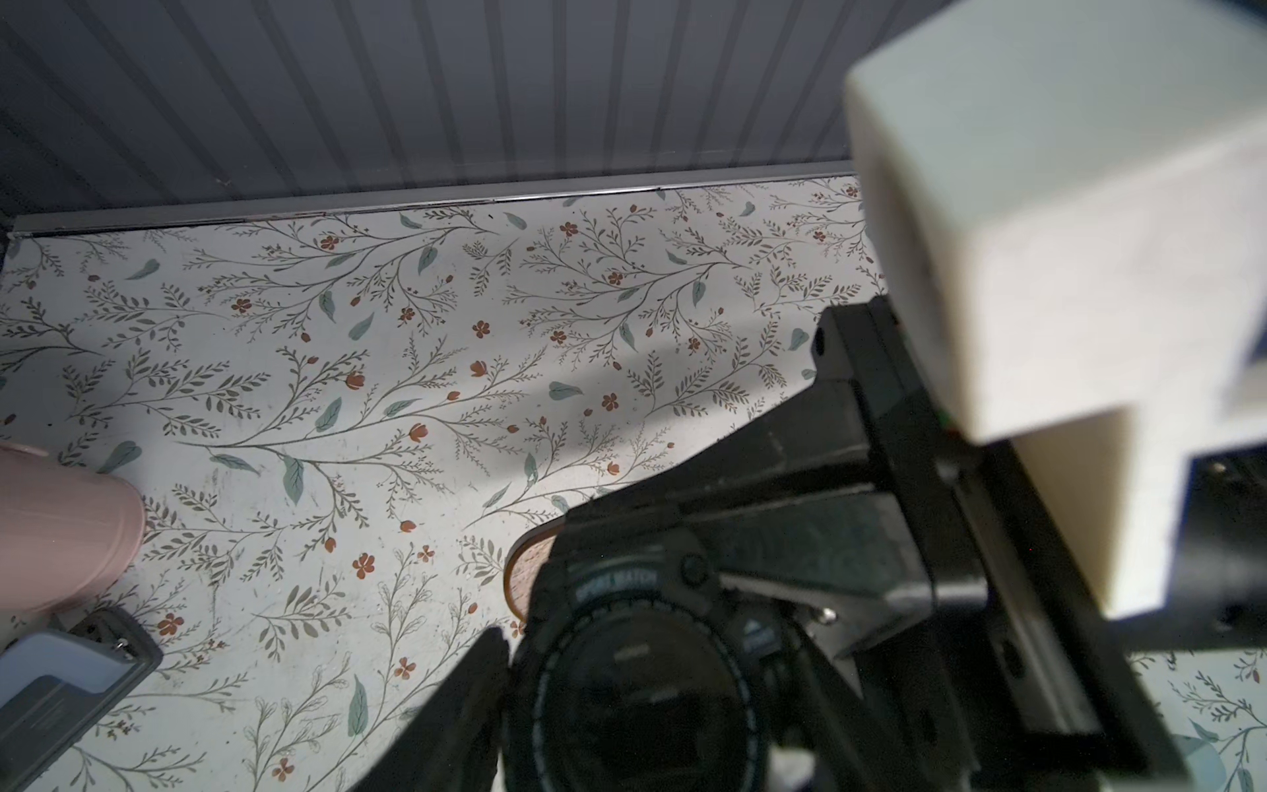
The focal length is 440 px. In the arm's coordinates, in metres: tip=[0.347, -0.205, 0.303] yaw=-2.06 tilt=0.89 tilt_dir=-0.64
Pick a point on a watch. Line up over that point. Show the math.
Watch: pixel (638, 685)
Going straight down, the gripper lands at: (633, 646)
Offset right in the image ≈ -0.003 m
Offset up in the image ≈ -0.004 m
Image right, in the arm's axes = (cos(yaw), sin(yaw)) = (cos(-2.06), sin(-2.06)) = (-0.470, -0.883)
Image up, in the arm's axes = (-sin(yaw), cos(yaw)) = (0.883, -0.470)
Move = offset right × image right + offset up × image up = -0.003 × (-0.470, -0.883) + (-0.004) × (0.883, -0.470) = (-0.002, 0.005) m
New position = tip + move = (0.347, -0.205) + (-0.002, 0.005) = (0.345, -0.200) m
Distance to move = √((-0.002)² + 0.005²) = 0.005 m
Lined up to begin with (within 0.02 m)? 0.005 < 0.02, so yes
